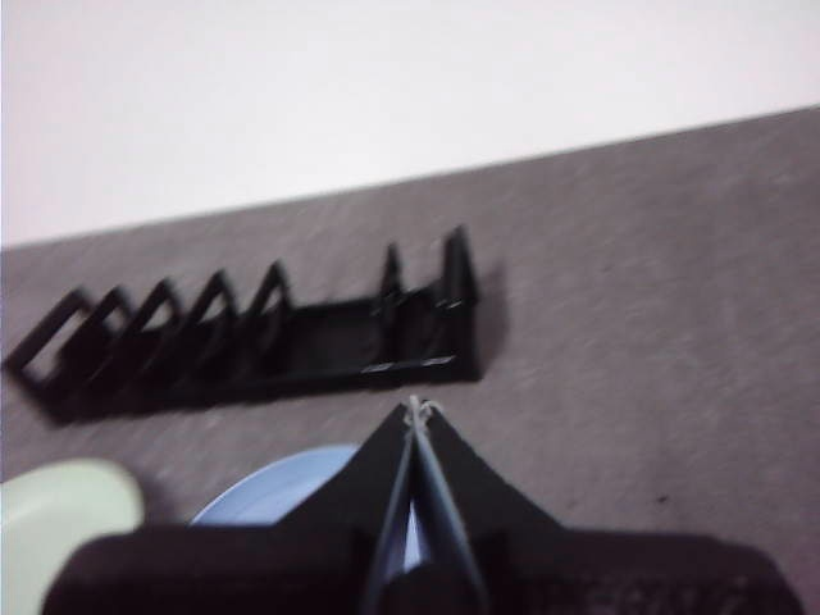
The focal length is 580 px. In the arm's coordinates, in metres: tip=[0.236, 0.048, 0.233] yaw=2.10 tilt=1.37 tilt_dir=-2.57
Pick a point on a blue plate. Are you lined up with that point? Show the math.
Blue plate: at (288, 487)
Going straight down, the gripper lands: below the picture
Offset right in the picture ≈ -0.136 m
Offset up in the picture ≈ 0.170 m
Picture right, in the arm's axes = (cos(yaw), sin(yaw)) = (cos(2.10), sin(2.10)) = (-0.505, 0.863)
Picture up, in the arm's axes = (-sin(yaw), cos(yaw)) = (-0.863, -0.505)
Move = offset right * picture right + offset up * picture up = -0.136 * (-0.505, 0.863) + 0.170 * (-0.863, -0.505) = (-0.078, -0.203) m
Goal = tip + move = (0.236, 0.048) + (-0.078, -0.203) = (0.158, -0.155) m
Distance to move = sqrt((-0.078)^2 + (-0.203)^2) = 0.217 m
Lined up (within 0.02 m)? 0.217 >= 0.02, so no
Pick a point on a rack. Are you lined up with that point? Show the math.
Rack: at (258, 336)
Going straight down, the gripper lands: below the picture
Offset right in the picture ≈ -0.197 m
Offset up in the picture ≈ 0.346 m
Picture right, in the arm's axes = (cos(yaw), sin(yaw)) = (cos(2.10), sin(2.10)) = (-0.505, 0.863)
Picture up, in the arm's axes = (-sin(yaw), cos(yaw)) = (-0.863, -0.505)
Move = offset right * picture right + offset up * picture up = -0.197 * (-0.505, 0.863) + 0.346 * (-0.863, -0.505) = (-0.199, -0.345) m
Goal = tip + move = (0.236, 0.048) + (-0.199, -0.345) = (0.037, -0.297) m
Distance to move = sqrt((-0.199)^2 + (-0.345)^2) = 0.398 m
Lined up (within 0.02 m)? 0.398 >= 0.02, so no
